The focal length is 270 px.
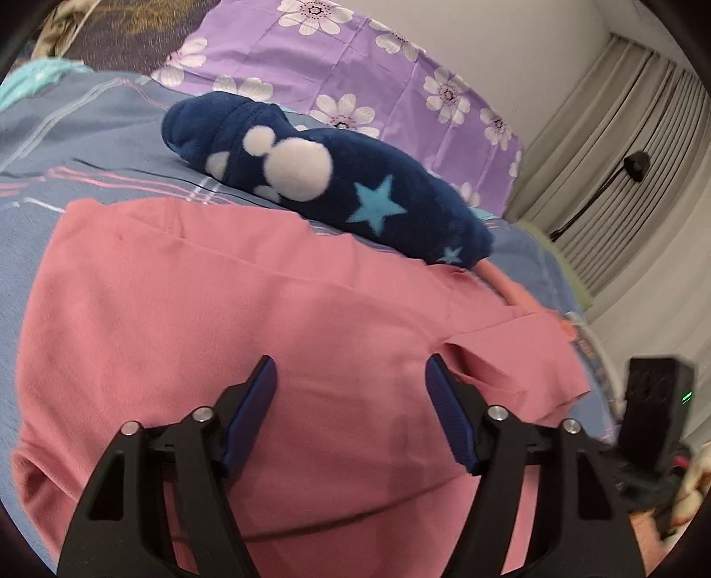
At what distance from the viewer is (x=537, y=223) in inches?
47.52

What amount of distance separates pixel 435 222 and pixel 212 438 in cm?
24.9

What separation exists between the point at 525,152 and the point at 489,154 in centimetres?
57.5

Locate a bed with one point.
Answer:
(89, 134)

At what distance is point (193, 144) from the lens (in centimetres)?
20.5

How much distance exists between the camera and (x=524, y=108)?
1.02 m

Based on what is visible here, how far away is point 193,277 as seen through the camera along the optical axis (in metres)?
0.12

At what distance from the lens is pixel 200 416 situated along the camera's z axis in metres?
0.07

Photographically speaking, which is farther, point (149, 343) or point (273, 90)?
point (273, 90)

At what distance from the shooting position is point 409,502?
3.79 inches

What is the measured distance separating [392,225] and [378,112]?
0.73m

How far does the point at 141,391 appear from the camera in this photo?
0.07 metres

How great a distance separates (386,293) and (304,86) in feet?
2.51

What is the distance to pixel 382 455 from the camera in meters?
0.11

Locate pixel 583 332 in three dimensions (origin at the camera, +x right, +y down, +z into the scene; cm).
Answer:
(56.6, 10.6, 48.2)

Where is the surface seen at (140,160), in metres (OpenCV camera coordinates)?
(-0.210, -0.127, 0.187)

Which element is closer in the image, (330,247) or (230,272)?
(230,272)

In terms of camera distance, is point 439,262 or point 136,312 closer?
point 136,312
